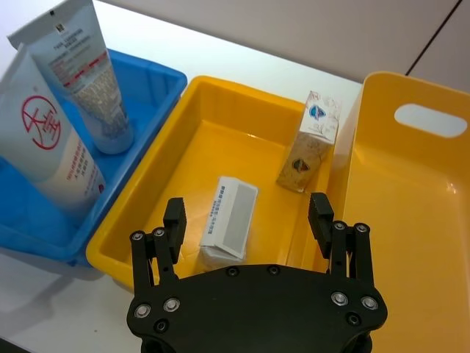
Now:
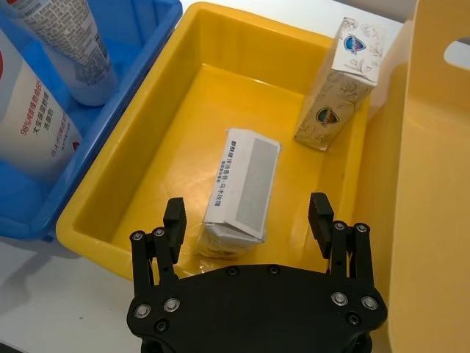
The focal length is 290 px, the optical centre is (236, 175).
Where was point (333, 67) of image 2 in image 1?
[300, 129]
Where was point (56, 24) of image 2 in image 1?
[94, 97]
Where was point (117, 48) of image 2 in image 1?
[132, 107]
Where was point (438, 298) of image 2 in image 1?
[400, 319]
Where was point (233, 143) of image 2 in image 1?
[223, 187]
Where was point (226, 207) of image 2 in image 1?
[216, 234]
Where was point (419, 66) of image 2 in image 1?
[378, 124]
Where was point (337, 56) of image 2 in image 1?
[303, 121]
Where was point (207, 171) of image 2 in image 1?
[203, 209]
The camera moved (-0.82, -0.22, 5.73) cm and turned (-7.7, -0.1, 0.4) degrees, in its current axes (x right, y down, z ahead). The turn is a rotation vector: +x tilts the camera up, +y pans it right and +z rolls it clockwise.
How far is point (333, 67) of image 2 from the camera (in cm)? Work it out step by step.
Match in image 1: (300, 129)
Lens distortion: small
With the camera's turn undone = (300, 129) rotated by (7.7, 0.1, -0.4) degrees = (302, 87)
Disparity in x = 302 − 333 = -31 px
Pixels from centre = 302 − 236 = 66 px
Depth = (focal length × move right − pixels from centre × move ahead) ÷ disparity = (290 × (-0.82) − 66 × 5.73) ÷ (-31) = (-237.8 − 378.18) ÷ (-31) = -615.98 ÷ (-31) = 19.9 cm
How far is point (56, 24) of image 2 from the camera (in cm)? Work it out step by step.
Match in image 1: (94, 97)
Lens distortion: small
With the camera's turn undone = (94, 97) rotated by (7.7, 0.1, -0.4) degrees = (87, 55)
Disparity in x = 87 − 56 = 31 px
Pixels from centre = 87 − 236 = -149 px
Depth = (focal length × move right − pixels from centre × move ahead) ÷ disparity = (290 × (-0.82) − (-149) × 5.73) ÷ 31 = (-237.8 − (-853.77)) ÷ 31 = 615.97 ÷ 31 = 19.9 cm
